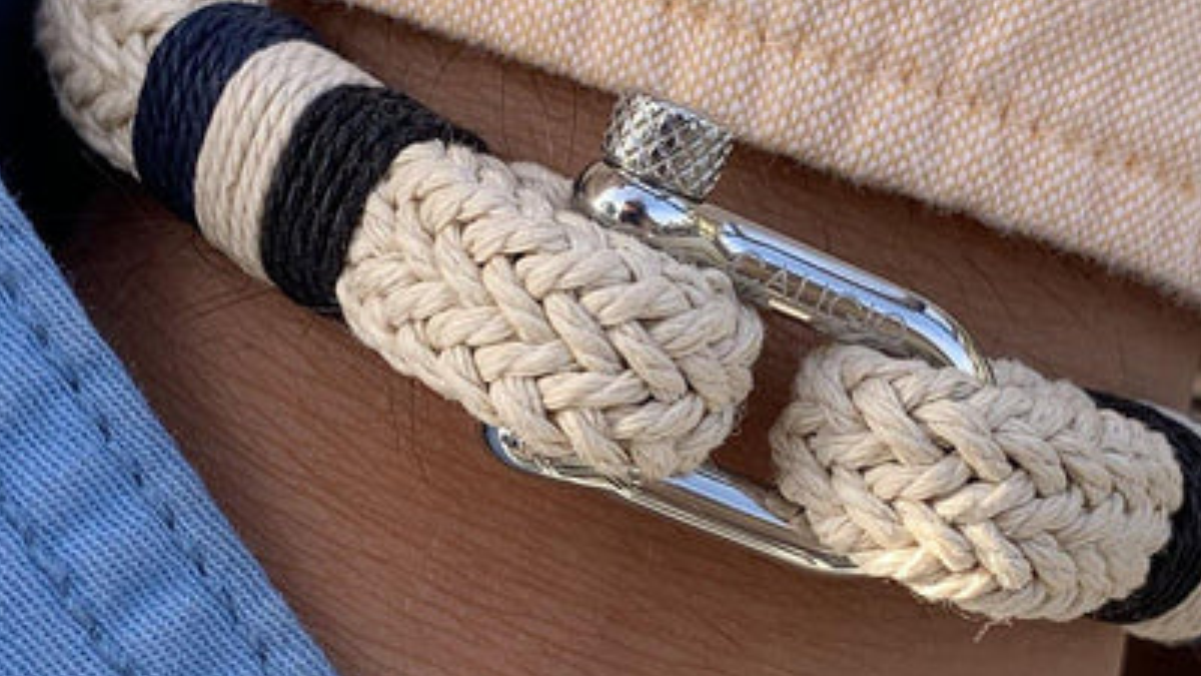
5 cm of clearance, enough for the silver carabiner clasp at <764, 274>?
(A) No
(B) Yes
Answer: B
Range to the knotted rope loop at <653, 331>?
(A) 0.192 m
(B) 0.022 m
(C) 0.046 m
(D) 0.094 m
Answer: A
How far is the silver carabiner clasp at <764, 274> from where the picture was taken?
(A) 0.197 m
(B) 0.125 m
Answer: A
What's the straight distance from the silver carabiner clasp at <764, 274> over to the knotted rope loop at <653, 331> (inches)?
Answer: 0.3 in
